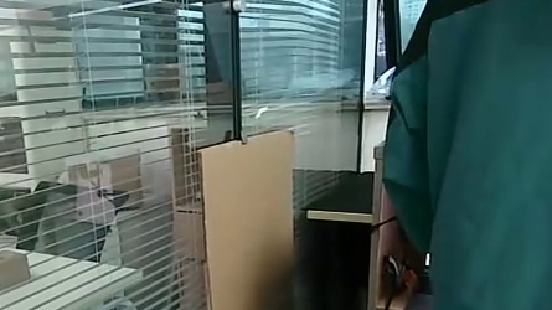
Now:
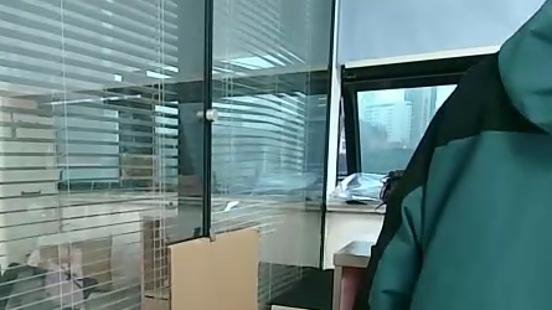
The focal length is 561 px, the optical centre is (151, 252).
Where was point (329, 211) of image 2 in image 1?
[367, 110]
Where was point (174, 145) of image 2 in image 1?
[200, 53]
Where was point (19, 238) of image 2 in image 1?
[46, 160]
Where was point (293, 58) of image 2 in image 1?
out of view
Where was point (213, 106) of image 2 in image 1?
out of view
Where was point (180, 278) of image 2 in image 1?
[213, 191]
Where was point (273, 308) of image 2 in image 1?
[309, 213]
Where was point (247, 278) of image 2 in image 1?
[281, 187]
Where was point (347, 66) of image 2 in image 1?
out of view
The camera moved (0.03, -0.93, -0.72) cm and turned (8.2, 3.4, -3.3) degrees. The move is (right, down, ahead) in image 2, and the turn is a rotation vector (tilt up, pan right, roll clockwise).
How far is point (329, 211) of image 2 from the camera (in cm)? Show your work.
Match in image 1: (367, 110)
Lens distortion: small
Corrected for the turn = (367, 110) rotated by (-8.2, -3.4, 3.3) degrees = (330, 206)
Parallax in y = 206 - 211 = -5 px, too small to triangulate
Depth: about 224.1 cm
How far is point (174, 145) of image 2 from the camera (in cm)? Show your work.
Match in image 1: (200, 53)
Lens distortion: small
Corrected for the turn = (200, 53) rotated by (-8.2, -3.4, 3.3) degrees = (174, 142)
Parallax in y = 142 - 145 = -3 px, too small to triangulate
Depth: about 126.5 cm
